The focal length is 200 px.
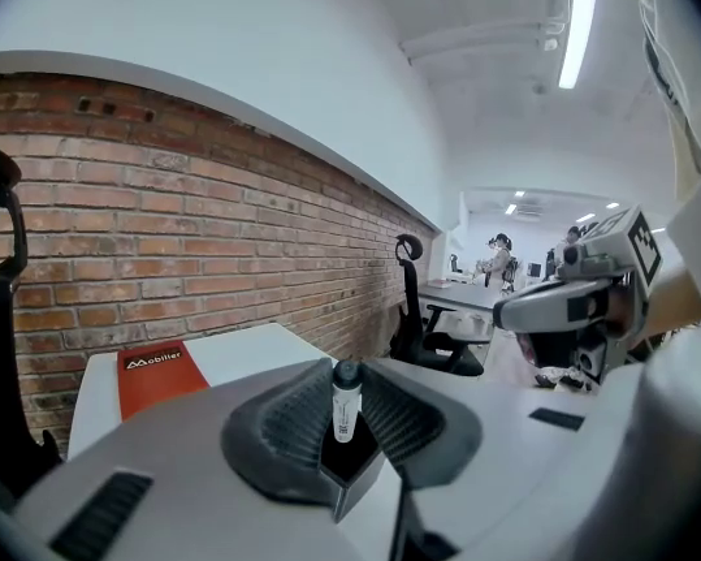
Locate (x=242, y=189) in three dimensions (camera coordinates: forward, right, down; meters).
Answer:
(0.541, -0.348, -0.291)

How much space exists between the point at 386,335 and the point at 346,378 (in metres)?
1.77

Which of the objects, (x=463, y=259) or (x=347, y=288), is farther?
(x=463, y=259)

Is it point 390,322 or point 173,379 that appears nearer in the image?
point 173,379

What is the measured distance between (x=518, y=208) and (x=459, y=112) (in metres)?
4.25

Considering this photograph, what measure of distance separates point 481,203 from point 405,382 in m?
6.35

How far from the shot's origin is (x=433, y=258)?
271.1 centimetres

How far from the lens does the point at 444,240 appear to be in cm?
261.9

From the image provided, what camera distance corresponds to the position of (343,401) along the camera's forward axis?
11.1 cm

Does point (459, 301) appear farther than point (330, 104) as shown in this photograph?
Yes

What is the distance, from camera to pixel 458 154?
230.8 cm

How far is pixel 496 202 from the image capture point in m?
4.52

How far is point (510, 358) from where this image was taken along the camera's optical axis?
195.2 cm

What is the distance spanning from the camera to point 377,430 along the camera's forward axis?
0.09 meters

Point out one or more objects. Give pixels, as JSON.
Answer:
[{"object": "white pen", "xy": [345, 409]}, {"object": "black square pen holder", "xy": [355, 479]}]

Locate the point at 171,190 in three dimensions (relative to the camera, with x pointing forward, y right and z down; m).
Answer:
(0.375, -0.478, -0.232)

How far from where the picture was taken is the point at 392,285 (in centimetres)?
166.5

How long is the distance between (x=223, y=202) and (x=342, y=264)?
662 mm
